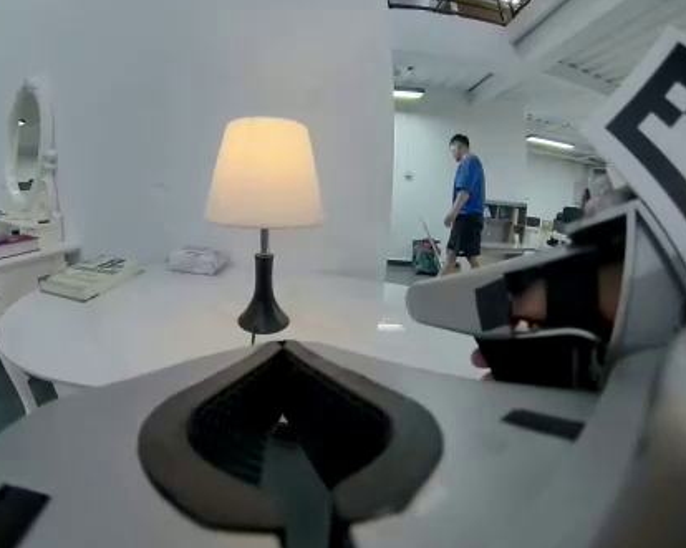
Query: At which pixel can you see a lamp, and how far away, in centimeters? (Use "absent" if it's out of view.)
Result: x=265, y=176, 32 centimeters
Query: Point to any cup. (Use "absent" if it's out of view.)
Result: absent
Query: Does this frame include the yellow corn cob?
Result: No.
